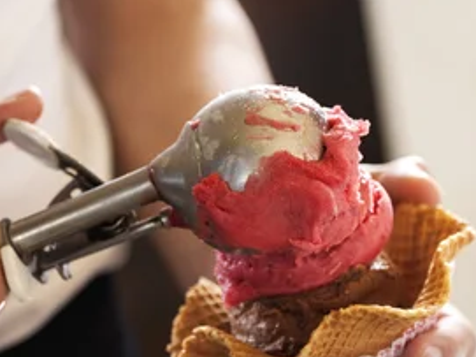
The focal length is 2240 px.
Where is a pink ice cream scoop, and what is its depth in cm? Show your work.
Pixel: (295, 213)
Edge pixels: (215, 273), (367, 129)
Span in the image = √((367 − 215)² + (273 − 129)²) = 209 px
Real span ≈ 7.6 cm
Distance from the camera = focal length × real span / span in the image = 2240 × 7.6 / 209 = 81.5 cm
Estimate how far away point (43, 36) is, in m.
1.052
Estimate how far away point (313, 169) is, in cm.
79.6
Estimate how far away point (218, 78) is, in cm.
104.3
